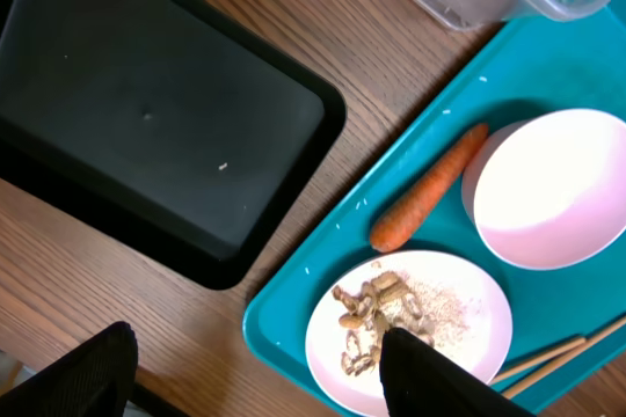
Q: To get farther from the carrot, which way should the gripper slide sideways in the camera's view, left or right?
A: Left.
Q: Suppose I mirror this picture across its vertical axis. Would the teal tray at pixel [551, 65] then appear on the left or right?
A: Left.
